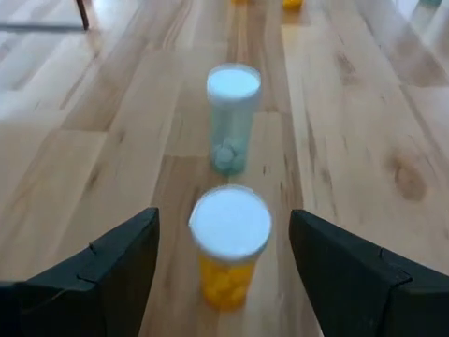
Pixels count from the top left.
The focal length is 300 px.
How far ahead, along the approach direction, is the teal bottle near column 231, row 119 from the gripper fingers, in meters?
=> Still 0.059 m.
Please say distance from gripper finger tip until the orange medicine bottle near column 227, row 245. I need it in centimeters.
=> Close to 1.4 cm.
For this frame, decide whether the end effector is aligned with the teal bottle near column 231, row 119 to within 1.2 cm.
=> no
